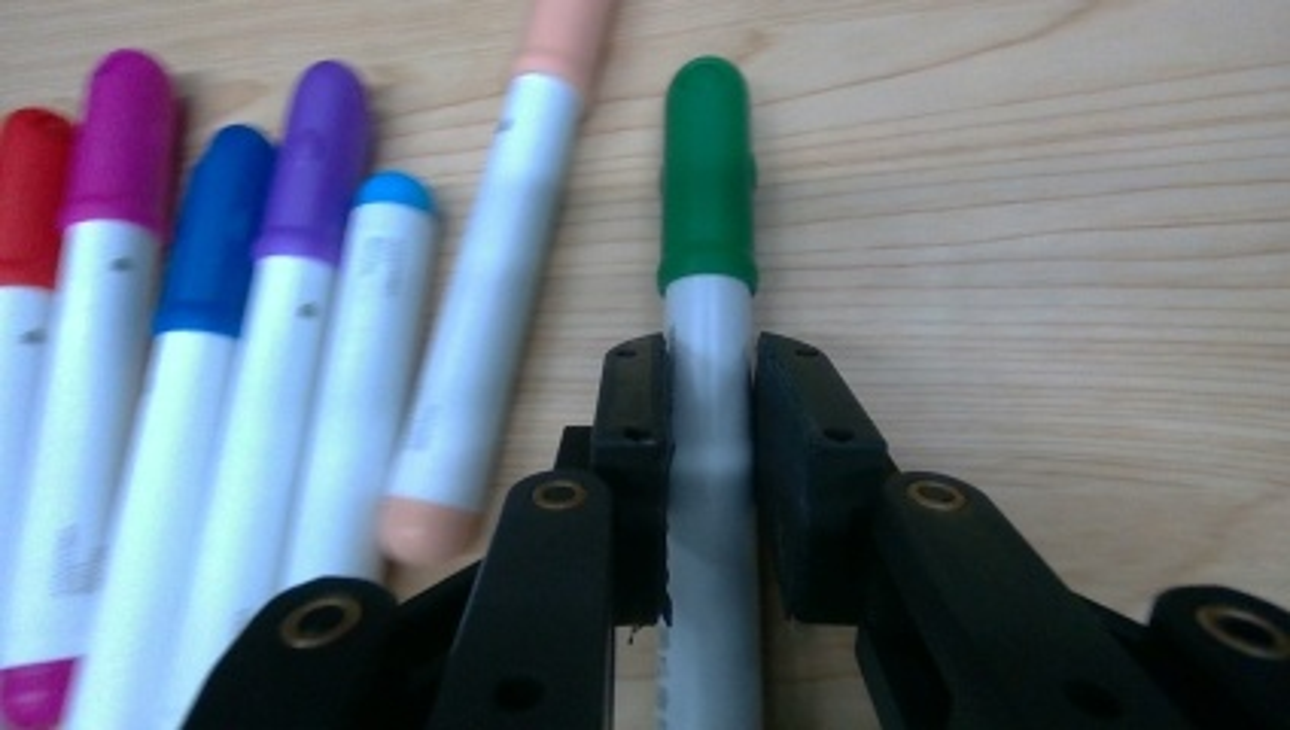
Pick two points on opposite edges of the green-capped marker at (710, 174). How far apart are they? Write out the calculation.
True size ~ 1.4 cm
Endpoints: (661, 174), (756, 174)
Size in the image = 756 - 661 = 95 px
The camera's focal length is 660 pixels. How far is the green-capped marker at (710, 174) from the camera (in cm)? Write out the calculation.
Depth = focal length * true size / size in the image = 660 * 1.4 / 95 = 9.7 cm
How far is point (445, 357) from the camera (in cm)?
11.3
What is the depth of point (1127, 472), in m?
0.102
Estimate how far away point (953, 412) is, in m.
0.109
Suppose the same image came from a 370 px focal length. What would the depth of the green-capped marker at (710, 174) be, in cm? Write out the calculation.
Depth = focal length * true size / size in the image = 370 * 1.4 / 95 = 5.5 cm
